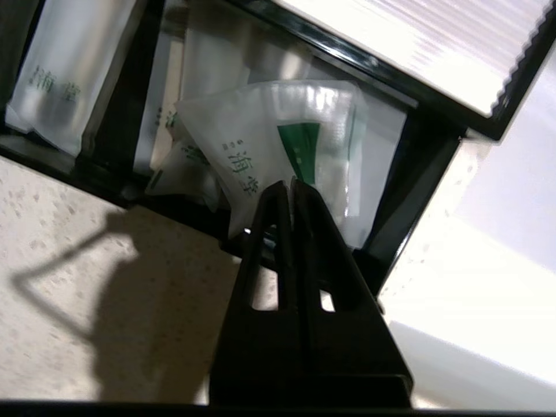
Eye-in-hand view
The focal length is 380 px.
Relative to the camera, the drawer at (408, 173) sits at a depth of 20.1 cm.
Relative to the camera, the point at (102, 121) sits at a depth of 19.4 cm.
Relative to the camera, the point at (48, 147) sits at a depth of 17.8 cm.
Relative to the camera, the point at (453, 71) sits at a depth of 15.3 cm.
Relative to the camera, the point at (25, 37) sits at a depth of 16.7 cm.
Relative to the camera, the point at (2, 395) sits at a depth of 22.6 cm.
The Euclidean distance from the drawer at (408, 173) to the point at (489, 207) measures 24.5 cm.
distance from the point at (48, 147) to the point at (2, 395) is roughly 16.7 cm
